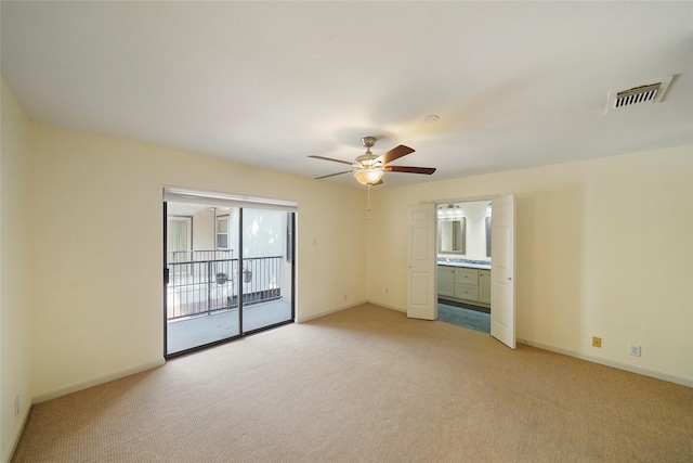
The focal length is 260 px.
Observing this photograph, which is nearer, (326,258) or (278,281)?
(326,258)

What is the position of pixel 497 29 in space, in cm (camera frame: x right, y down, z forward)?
(70, -93, 121)

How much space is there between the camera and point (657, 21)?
1155 millimetres

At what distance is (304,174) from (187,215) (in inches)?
113

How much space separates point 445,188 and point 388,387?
10.9 feet

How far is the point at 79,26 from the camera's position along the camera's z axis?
47.9 inches

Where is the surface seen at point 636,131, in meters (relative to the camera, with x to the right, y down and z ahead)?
(2.65, -0.91, 2.39)

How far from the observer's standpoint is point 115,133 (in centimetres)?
256

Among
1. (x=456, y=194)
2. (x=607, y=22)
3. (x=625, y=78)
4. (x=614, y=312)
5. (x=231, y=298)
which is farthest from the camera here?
(x=231, y=298)

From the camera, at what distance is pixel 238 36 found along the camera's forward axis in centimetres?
127

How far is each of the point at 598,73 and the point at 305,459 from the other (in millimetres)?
3032

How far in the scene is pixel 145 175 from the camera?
9.43ft

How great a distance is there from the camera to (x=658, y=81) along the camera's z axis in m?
1.60

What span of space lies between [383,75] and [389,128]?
78 centimetres

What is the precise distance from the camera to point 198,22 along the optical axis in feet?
3.88

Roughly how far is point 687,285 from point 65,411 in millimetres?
5981

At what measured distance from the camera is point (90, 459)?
1.75 meters

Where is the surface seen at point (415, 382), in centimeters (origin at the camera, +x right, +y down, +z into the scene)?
(71, 155, 270)

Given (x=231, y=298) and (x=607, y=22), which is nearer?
(x=607, y=22)

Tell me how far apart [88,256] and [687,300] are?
6049 millimetres

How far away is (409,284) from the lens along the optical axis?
482 cm

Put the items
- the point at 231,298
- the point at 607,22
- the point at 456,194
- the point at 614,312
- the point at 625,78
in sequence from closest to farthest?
the point at 607,22 < the point at 625,78 < the point at 614,312 < the point at 456,194 < the point at 231,298

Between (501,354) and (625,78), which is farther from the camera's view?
(501,354)
